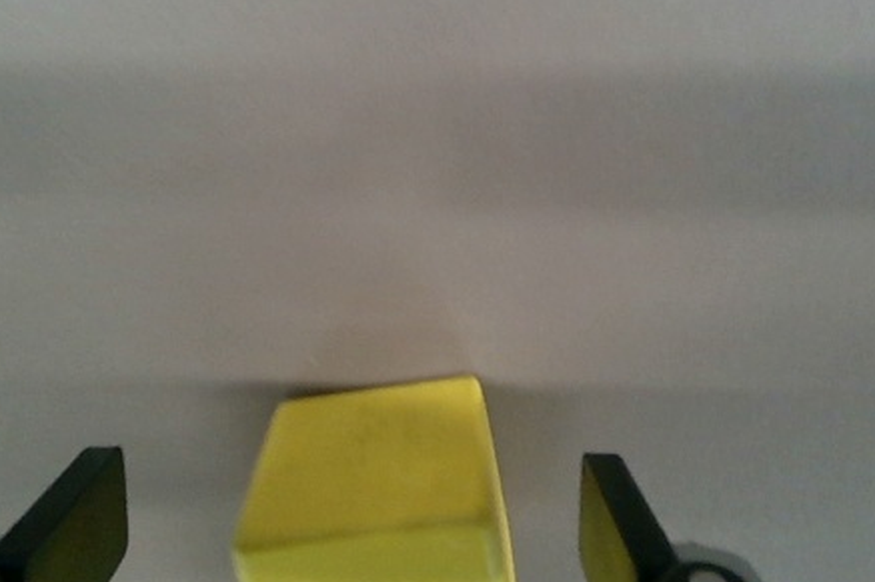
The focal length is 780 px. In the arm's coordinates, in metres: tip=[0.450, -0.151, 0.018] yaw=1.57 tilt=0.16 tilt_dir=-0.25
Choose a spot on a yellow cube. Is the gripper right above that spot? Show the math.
Yellow cube: pixel (377, 529)
Spot straight below the gripper: (360, 472)
Error right in the image ~ 0.005 m
Error up in the image ~ 0.004 m
Image right, in the arm's axes = (cos(yaw), sin(yaw)) = (cos(1.57), sin(1.57)) = (0.001, 1.000)
Image up, in the arm's axes = (-sin(yaw), cos(yaw)) = (-1.000, 0.001)
Move = error right * image right + error up * image up = 0.005 * (0.001, 1.000) + 0.004 * (-1.000, 0.001) = (-0.004, 0.005) m
Goal = tip + move = (0.450, -0.151) + (-0.004, 0.005) = (0.446, -0.146) m
Length of the move = sqrt((-0.004)**2 + 0.005**2) = 0.006 m
Lined up (within 0.02 m)? 0.006 < 0.02, so yes
